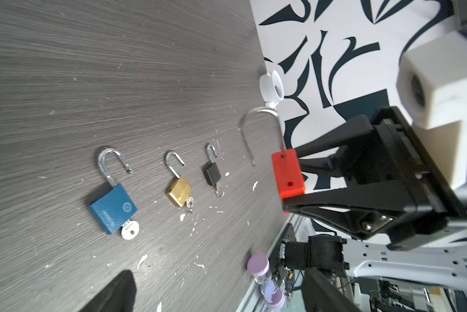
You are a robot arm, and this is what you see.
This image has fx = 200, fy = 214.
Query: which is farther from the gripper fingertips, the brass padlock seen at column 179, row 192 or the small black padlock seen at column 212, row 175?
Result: small black padlock
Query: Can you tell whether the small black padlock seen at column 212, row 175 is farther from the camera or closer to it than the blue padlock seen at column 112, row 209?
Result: farther
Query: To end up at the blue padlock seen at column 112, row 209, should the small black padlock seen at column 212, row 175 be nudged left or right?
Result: left
